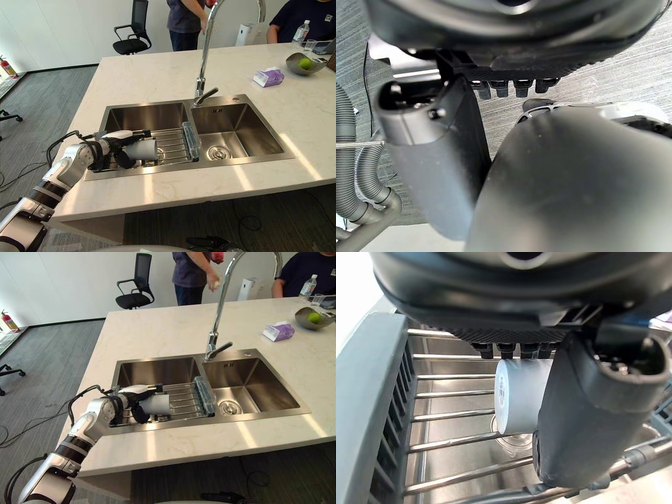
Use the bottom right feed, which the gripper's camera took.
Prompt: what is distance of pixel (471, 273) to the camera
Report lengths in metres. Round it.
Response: About 0.04 metres from the camera.

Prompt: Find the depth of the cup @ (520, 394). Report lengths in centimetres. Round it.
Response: The depth is 10 centimetres.

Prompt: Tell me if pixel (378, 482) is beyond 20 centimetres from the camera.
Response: no

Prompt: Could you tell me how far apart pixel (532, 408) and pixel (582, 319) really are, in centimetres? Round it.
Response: Roughly 7 centimetres in a straight line.

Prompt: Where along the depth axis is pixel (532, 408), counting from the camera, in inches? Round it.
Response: 4 inches, roughly.

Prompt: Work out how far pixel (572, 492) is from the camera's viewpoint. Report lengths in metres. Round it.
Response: The depth is 0.10 metres.

